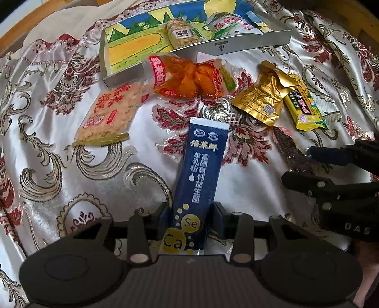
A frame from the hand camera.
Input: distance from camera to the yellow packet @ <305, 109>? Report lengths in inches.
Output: 7.6in.
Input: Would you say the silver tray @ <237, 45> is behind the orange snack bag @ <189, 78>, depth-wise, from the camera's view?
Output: Yes.
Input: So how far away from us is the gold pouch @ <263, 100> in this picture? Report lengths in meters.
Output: 0.203m.
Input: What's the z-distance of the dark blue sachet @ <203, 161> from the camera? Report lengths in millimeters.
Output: 156mm.
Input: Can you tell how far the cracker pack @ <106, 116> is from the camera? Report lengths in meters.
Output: 0.177m.
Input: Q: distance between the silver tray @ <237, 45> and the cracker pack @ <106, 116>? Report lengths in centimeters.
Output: 22.4cm.
